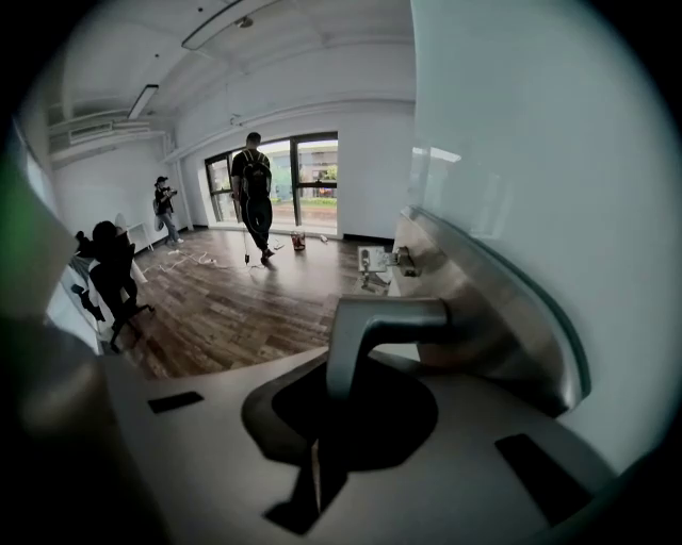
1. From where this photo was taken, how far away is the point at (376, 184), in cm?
223.7 centimeters
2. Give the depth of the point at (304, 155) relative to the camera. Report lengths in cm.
244.8 centimeters
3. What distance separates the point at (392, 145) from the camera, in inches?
74.1 inches
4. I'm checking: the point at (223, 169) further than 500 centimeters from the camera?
no
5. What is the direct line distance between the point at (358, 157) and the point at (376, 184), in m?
0.499 meters
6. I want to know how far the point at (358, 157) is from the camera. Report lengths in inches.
82.9 inches
